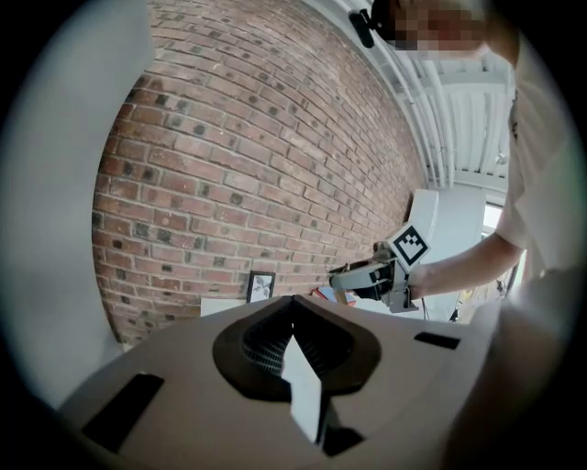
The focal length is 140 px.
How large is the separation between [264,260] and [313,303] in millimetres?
490

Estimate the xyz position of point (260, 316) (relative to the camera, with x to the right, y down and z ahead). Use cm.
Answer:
(-2.0, 5.1, 7.6)

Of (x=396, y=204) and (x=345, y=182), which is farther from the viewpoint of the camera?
(x=396, y=204)

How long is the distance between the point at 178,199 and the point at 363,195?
93.0 centimetres

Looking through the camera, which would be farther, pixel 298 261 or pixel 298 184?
pixel 298 261

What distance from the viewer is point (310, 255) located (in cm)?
69.0

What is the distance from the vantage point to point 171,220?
346 mm

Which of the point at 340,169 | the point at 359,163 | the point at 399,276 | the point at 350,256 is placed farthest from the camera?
the point at 350,256

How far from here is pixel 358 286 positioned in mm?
225

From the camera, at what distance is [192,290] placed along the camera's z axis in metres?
0.426

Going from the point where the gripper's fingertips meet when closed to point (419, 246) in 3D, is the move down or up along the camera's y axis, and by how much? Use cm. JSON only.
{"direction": "up", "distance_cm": 3.1}

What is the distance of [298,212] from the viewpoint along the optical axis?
58.4cm

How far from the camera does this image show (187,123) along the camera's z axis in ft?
0.944

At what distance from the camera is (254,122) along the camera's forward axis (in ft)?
1.277

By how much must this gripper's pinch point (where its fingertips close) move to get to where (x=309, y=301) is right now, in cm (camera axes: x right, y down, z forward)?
(0.4, -0.4, -1.6)

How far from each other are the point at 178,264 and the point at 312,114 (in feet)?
2.557

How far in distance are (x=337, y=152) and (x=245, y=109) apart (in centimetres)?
45.0

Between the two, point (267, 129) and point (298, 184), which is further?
point (298, 184)

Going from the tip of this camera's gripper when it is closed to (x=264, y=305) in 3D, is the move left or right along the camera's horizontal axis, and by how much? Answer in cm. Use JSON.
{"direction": "left", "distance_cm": 2.8}

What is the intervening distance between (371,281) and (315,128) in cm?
61.0

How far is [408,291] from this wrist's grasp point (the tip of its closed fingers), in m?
0.236

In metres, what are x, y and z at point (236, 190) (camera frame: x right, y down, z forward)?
(-0.188, -0.142, 0.430)

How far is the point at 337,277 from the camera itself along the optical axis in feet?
0.785

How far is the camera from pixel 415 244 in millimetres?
190

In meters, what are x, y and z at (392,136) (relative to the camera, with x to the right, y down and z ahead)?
(0.827, -0.810, 0.872)

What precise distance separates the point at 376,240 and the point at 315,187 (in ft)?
2.685

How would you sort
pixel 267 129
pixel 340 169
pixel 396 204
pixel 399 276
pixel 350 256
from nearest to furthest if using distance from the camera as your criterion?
pixel 399 276
pixel 267 129
pixel 340 169
pixel 350 256
pixel 396 204
